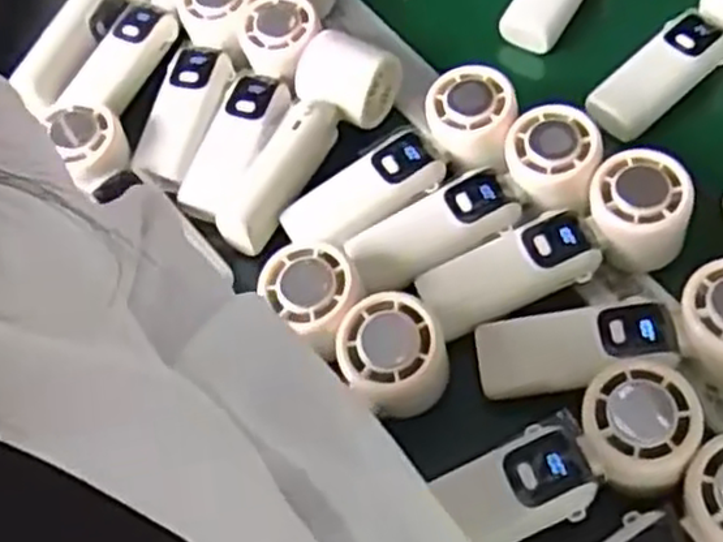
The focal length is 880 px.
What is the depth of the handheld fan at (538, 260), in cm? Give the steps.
Edge pixels: (430, 310), (694, 192)
Physical size: about 17.2 cm
Apparent size = sqrt((694 - 430)^2 + (310 - 192)^2) = 289 px
Depth = focal length * physical size / apparent size = 880 * 17.2 / 289 = 52.4 cm
